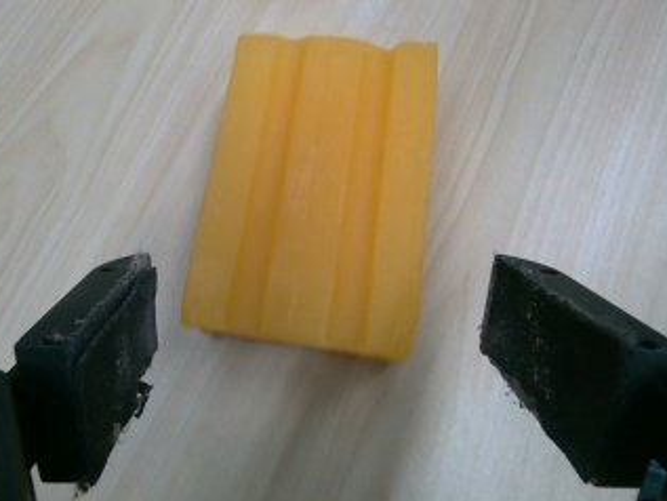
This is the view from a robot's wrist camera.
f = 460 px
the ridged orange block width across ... 6.7 cm
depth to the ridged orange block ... 13.7 cm
